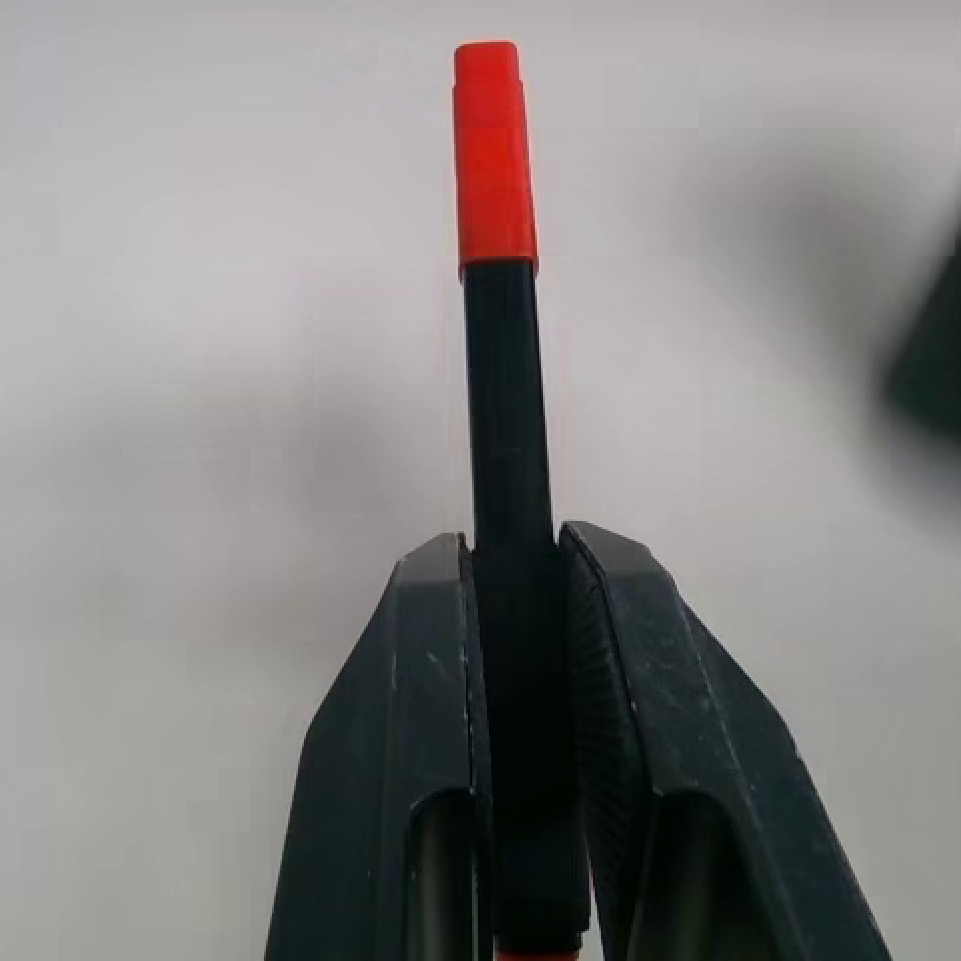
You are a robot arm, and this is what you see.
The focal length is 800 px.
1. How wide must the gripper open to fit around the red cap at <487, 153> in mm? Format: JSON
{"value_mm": 11}
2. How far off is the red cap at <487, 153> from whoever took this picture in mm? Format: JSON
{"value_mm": 112}
